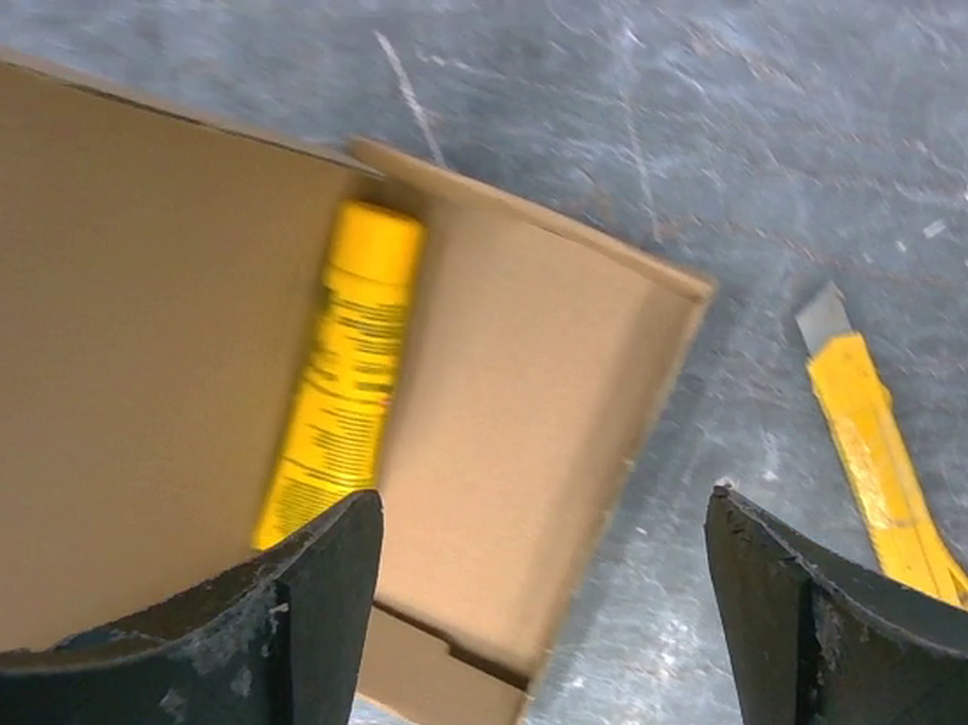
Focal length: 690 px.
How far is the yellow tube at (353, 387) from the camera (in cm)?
25.9
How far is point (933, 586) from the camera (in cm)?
26.0
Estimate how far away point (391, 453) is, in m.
0.295
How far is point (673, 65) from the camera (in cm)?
26.5
